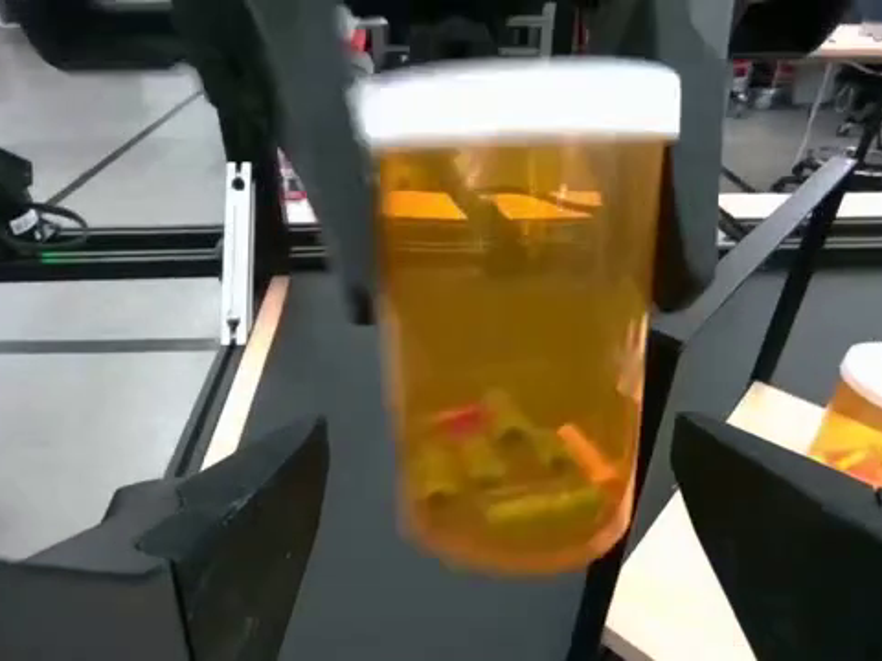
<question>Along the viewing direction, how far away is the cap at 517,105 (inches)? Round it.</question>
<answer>3 in</answer>
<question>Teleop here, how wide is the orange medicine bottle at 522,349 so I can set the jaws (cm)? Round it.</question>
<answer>4 cm</answer>
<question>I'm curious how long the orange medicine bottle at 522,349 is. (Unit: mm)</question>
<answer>75 mm</answer>
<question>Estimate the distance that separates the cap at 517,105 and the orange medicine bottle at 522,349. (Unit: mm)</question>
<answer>32 mm</answer>
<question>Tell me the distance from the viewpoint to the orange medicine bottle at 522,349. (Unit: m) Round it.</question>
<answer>0.08 m</answer>
